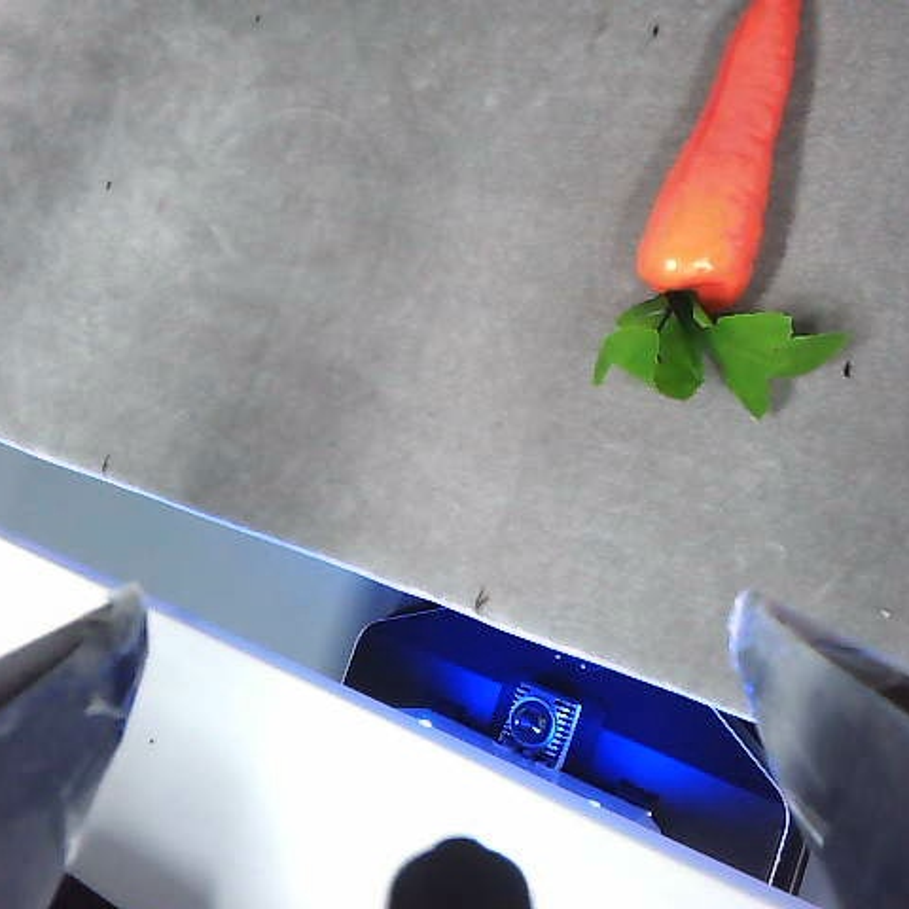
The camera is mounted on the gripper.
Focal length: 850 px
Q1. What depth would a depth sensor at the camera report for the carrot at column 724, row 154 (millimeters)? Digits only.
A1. 308

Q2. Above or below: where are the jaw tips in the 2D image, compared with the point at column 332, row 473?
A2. below

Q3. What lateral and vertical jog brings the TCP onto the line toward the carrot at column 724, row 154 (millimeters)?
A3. right 100, then up 61

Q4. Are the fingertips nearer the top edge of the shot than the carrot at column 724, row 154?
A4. no

